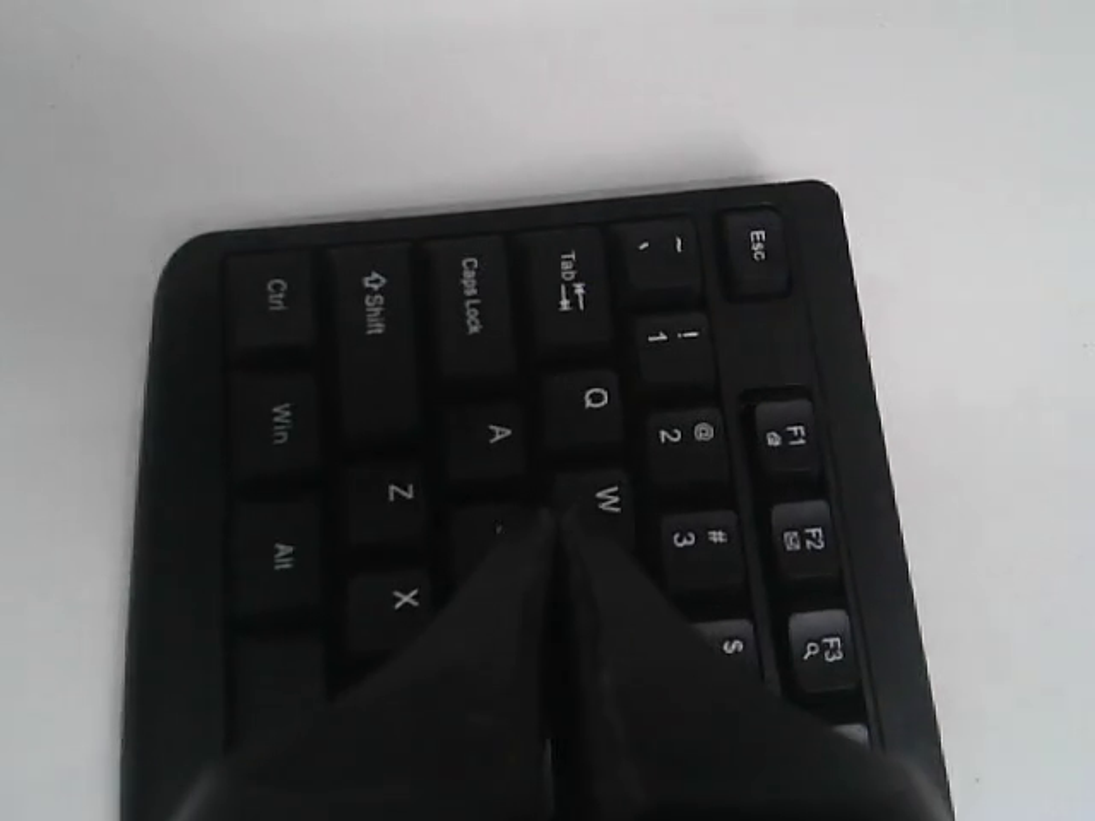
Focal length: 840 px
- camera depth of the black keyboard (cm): 15.7
